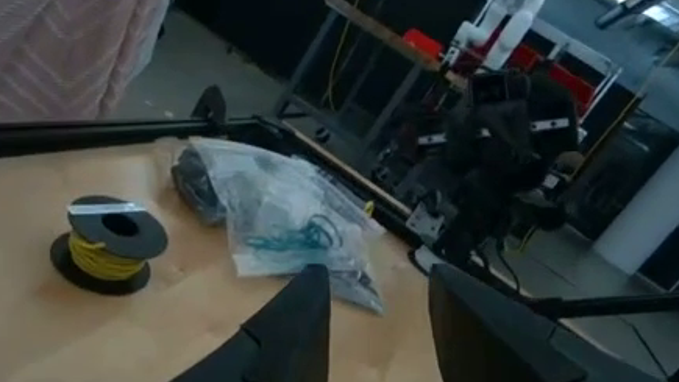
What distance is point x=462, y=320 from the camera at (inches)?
3.3in.
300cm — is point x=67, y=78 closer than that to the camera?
Yes.
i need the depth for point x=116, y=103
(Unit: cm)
149.8cm.
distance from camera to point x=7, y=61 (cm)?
111.3cm.
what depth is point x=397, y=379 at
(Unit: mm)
429mm.
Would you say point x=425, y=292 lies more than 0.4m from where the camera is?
Yes.
